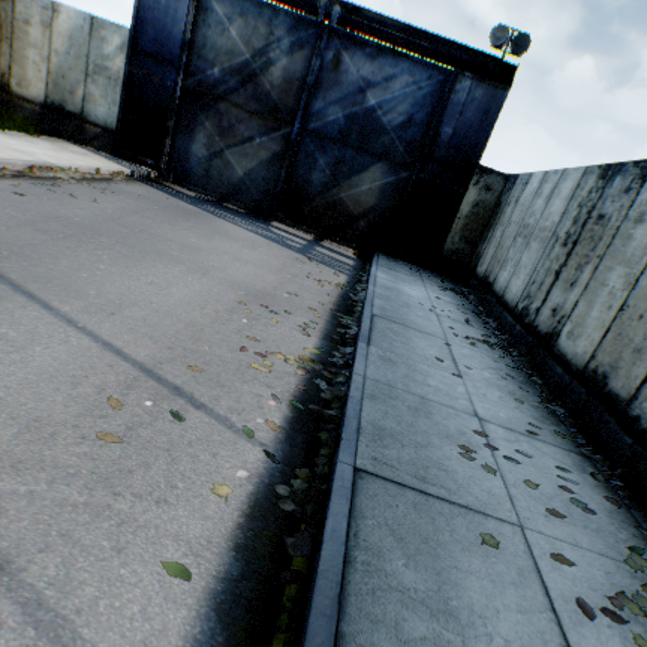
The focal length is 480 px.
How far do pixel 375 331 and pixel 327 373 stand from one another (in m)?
1.79

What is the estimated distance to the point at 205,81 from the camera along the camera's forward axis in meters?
15.6

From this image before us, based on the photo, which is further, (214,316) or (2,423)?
(214,316)

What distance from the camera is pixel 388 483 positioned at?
3451 millimetres

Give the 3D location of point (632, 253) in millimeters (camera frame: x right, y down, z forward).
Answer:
(4071, -881, 6456)

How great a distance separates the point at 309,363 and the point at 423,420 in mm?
1594

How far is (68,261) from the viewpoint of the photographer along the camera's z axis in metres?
6.26

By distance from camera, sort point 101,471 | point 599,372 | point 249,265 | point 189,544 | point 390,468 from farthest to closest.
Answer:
point 249,265
point 599,372
point 390,468
point 101,471
point 189,544

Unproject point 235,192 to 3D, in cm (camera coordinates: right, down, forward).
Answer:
(-288, -420, 1631)

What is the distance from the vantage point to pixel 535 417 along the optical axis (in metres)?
5.92

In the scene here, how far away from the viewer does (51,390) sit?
3.54 meters

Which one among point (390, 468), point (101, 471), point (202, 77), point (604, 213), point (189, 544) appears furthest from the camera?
point (202, 77)

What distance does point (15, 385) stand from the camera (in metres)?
3.45

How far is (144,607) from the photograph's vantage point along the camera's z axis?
7.02ft

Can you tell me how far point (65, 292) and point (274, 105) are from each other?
1204cm

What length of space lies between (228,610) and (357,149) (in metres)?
15.0

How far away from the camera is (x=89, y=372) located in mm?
3940

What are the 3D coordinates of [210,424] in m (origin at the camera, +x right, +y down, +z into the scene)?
(-0.91, 0.83, 3.79)

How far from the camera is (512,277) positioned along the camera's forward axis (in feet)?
35.8

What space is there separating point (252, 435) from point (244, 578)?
145cm

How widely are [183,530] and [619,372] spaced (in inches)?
209

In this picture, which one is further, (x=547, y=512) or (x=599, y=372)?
(x=599, y=372)

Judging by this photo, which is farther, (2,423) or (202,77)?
(202,77)
